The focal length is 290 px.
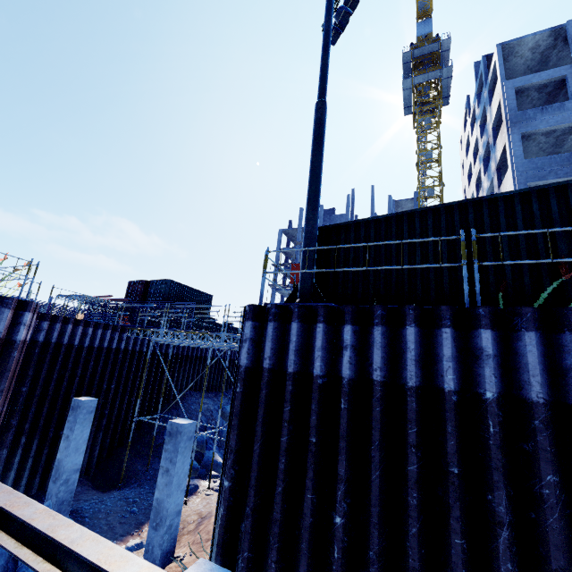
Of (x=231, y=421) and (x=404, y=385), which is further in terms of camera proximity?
(x=231, y=421)

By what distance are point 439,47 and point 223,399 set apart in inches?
1899

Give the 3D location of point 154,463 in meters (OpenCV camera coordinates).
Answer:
(-7.16, 9.64, 15.54)

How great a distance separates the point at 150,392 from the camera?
18016 mm

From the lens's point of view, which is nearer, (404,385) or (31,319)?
(404,385)

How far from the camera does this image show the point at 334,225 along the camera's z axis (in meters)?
7.62

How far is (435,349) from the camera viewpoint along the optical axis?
14.4 feet

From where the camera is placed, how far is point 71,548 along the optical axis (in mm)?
3223

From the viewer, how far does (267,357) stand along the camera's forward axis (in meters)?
5.41

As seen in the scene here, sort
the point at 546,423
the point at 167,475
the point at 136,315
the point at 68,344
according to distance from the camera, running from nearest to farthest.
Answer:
the point at 546,423 → the point at 167,475 → the point at 68,344 → the point at 136,315

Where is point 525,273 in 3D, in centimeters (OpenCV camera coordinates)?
(432, -22, 516)

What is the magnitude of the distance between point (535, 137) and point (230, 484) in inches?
1111

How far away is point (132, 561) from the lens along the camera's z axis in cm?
312

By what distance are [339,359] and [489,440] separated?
2.25m

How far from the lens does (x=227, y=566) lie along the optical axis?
4.76 meters

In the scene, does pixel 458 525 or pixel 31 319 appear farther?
pixel 31 319

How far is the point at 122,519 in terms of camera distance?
11188mm

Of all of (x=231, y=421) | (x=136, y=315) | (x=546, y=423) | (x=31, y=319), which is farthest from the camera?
(x=136, y=315)

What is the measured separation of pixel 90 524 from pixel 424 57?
5321cm

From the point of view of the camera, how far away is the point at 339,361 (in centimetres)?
493

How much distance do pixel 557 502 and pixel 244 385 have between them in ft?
15.0

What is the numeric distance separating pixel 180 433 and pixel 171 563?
3.54 meters

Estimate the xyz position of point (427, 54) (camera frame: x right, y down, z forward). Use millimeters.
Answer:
(18621, -30486, 37594)
